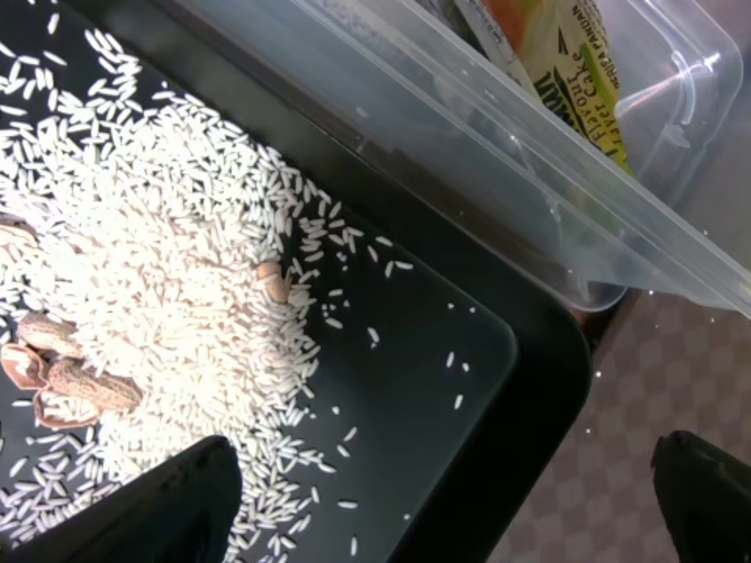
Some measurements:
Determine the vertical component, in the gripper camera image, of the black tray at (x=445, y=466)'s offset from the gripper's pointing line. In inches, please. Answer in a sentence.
According to the wrist camera, the black tray at (x=445, y=466) sits relative to the claw's center line at 3 in down.
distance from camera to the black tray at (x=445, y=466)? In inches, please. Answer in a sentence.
Measured from the camera, the black tray at (x=445, y=466) is 8 in away.
